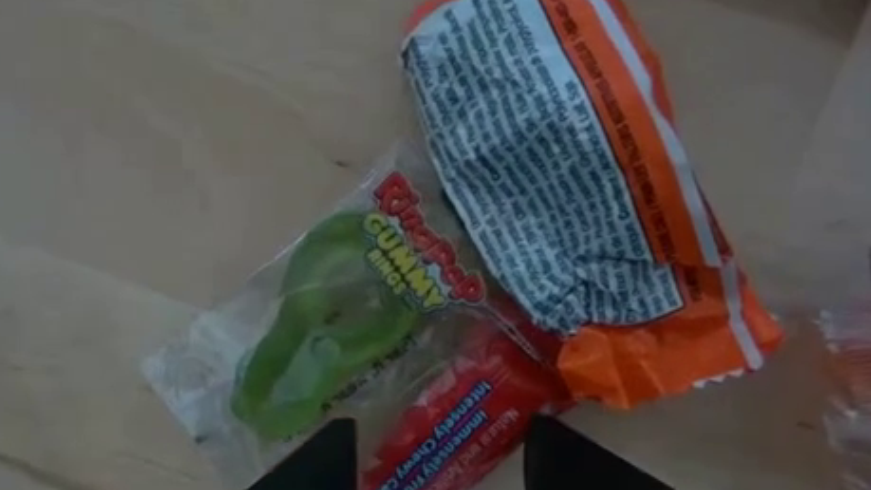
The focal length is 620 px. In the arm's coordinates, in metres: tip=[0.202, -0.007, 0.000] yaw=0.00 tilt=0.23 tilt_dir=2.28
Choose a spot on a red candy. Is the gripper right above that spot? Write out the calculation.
Red candy: pixel (444, 449)
Spot straight below the gripper: (430, 424)
Error right in the image ≈ 0.003 m
Error up in the image ≈ -0.005 m
Image right, in the arm's axes = (cos(yaw), sin(yaw)) = (cos(0.00), sin(0.00)) = (1.000, 0.000)
Image up, in the arm's axes = (-sin(yaw), cos(yaw)) = (0.000, 1.000)
Move = error right * image right + error up * image up = 0.003 * (1.000, 0.000) + (-0.005) * (0.000, 1.000) = (0.003, -0.005) m
New position = tip + move = (0.202, -0.007) + (0.003, -0.005) = (0.205, -0.012) m
Distance to move = sqrt(0.003^2 + (-0.005)^2) = 0.006 m
Lined up (within 0.02 m)? 0.006 < 0.02, so yes
